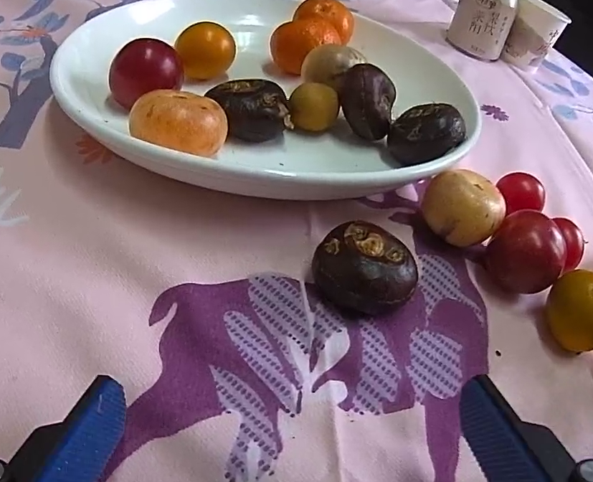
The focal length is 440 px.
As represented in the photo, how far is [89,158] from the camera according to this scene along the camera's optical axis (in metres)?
0.203

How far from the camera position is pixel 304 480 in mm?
122

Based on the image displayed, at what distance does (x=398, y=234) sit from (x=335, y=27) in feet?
0.593

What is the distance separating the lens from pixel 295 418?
136 millimetres

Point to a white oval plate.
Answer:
(83, 90)

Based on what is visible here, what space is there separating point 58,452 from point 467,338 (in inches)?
6.13

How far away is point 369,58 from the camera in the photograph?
0.324 m

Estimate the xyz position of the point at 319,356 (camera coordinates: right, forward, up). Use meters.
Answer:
(0.008, 0.154, -0.041)

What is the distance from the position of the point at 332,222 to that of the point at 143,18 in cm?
21.6

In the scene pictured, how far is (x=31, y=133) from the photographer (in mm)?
209

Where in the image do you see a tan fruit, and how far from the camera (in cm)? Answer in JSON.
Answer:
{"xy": [462, 206], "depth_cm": 18.4}

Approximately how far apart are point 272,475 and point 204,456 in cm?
2.2

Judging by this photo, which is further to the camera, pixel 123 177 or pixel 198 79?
pixel 198 79

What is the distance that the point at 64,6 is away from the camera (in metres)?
0.340

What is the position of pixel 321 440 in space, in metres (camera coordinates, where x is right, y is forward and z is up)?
(0.008, 0.132, -0.064)

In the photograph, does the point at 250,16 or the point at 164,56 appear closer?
the point at 164,56

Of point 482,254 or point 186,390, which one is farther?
point 482,254

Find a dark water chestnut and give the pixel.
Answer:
(363, 265)

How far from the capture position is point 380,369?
0.506ft

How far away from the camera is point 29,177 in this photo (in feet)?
0.614
